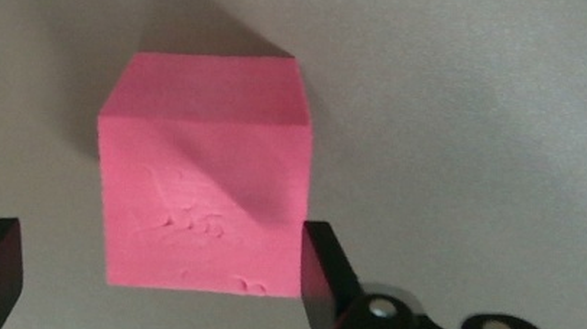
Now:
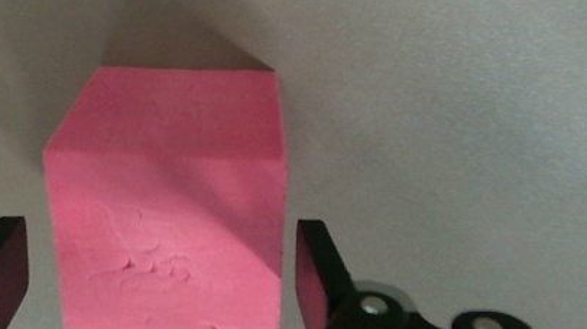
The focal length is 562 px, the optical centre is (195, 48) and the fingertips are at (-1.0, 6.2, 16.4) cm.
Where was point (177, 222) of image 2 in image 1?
[213, 182]
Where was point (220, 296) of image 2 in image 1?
[249, 252]
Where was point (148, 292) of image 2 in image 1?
[185, 247]
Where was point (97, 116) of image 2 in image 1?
[140, 90]
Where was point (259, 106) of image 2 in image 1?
[284, 85]
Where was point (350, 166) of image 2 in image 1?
[363, 146]
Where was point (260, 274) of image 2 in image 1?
[286, 232]
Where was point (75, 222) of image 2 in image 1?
[123, 182]
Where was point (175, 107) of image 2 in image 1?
[209, 85]
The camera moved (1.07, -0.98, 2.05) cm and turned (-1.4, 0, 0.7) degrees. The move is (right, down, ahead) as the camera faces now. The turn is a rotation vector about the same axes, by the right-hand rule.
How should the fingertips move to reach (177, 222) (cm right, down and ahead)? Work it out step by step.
In image 1: (213, 182)
Lens distortion: small
With the camera's turn undone = (213, 182) rotated by (1.4, 0, -0.7) degrees = (214, 167)
Disparity in y = 167 − 222 = -55 px
Pixels from centre = 167 − 48 = 119 px
Depth = (focal length × move down − pixels from centre × move ahead) ÷ disparity = (562 × (-0.98) − 119 × 2.05) ÷ (-55) = (-550.76 − 243.95) ÷ (-55) = -794.71 ÷ (-55) = 14.4 cm
Right of the camera = (x − centre x) × depth ÷ focal length = (177 − 195) × 14.4 ÷ 562 = -0.5 cm
Down from the camera = (y − centre y) × depth ÷ focal length = (222 − 48) × 14.4 ÷ 562 = 4.5 cm
From the fingertips = (right, down, depth) − fingertips = (-0.5, 4.5, 14.4) − (-1.0, 6.2, 16.4) = (0.5, -1.7, -2.0) cm
Between the fingers? no
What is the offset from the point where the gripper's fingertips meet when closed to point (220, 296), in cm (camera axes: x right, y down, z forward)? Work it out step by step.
In image 1: (249, 252)
Lens distortion: small
With the camera's turn undone = (249, 252) rotated by (1.4, 0, -0.7) degrees = (251, 236)
Disparity in y = 236 − 296 = -60 px
Pixels from centre = 236 − 48 = 188 px
Depth = (focal length × move down − pixels from centre × move ahead) ÷ disparity = (562 × (-0.98) − 188 × 2.05) ÷ (-60) = (-550.76 − 385.4) ÷ (-60) = -936.16 ÷ (-60) = 15.6 cm
Right of the camera = (x − centre x) × depth ÷ focal length = (220 − 195) × 15.6 ÷ 562 = 0.7 cm
Down from the camera = (y − centre y) × depth ÷ focal length = (296 − 48) × 15.6 ÷ 562 = 6.9 cm
From the fingertips = (right, down, depth) − fingertips = (0.7, 6.9, 15.6) − (-1.0, 6.2, 16.4) = (1.7, 0.7, -0.8) cm
Between the fingers? yes
